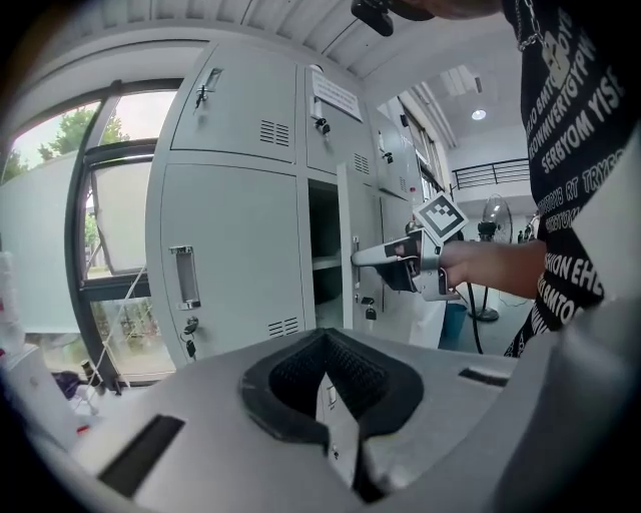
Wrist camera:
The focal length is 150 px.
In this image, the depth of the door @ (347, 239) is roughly 281 millimetres.
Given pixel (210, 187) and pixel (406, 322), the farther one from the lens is pixel (406, 322).
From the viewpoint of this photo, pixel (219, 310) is 236 millimetres away.
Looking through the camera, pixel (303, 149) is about 324 millimetres away.
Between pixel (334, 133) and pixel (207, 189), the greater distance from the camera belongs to pixel (334, 133).
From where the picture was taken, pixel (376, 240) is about 472 millimetres away.
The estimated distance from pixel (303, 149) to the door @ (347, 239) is 250 millimetres.
